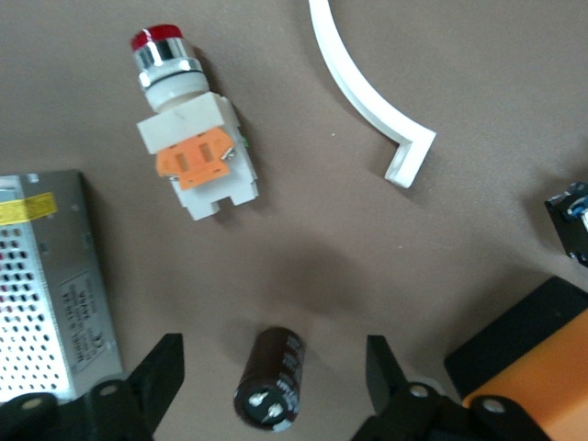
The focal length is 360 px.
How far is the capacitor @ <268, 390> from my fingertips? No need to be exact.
0.02 m
